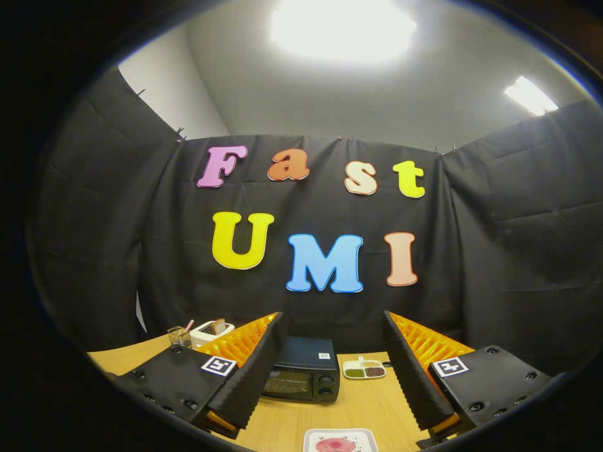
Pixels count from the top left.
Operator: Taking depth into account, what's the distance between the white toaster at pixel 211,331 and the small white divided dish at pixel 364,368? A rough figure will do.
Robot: 603 mm
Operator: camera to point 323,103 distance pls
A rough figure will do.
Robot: 1911 mm
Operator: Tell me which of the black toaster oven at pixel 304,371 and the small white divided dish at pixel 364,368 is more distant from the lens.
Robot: the small white divided dish
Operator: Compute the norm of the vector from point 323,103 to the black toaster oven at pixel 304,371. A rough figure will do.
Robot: 2504 mm
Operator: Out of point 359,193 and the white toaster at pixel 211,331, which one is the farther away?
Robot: point 359,193
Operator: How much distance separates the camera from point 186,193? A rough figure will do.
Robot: 1083 mm
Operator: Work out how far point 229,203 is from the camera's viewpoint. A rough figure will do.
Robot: 1053 mm
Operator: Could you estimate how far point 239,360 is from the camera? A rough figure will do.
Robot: 77 mm
